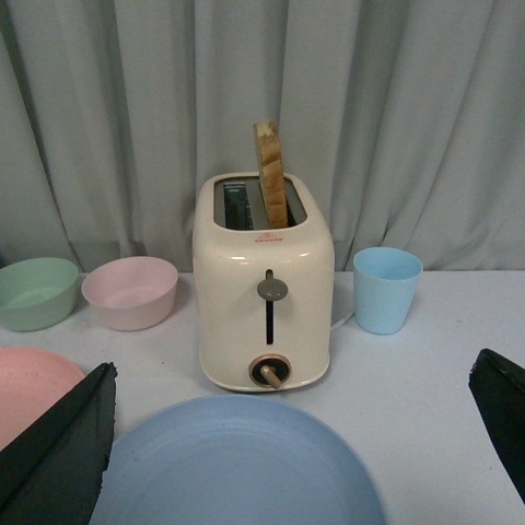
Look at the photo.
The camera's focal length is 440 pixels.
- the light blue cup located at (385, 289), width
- Approximately 6.5 cm
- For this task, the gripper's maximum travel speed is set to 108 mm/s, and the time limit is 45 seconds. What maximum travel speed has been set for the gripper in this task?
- The maximum travel speed has been set to 108 mm/s.
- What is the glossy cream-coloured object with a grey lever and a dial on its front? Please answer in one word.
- Toaster
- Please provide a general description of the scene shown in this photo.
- A cream-coloured kitchen appliance stands on a white surface in front of a grey backdrop, with a light brown item protruding from its top. Green and pink bowls are to its left and a light blue cup is to its right. A blue plate and part of a pink dish are in the foreground, and dark gripper fingers are visible at the left and right edges.
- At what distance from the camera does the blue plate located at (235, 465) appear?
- Approximately 35.8 cm
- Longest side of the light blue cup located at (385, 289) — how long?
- Approximately 10.1 cm
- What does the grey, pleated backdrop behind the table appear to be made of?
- The grey backdrop appears to be made of fabric.
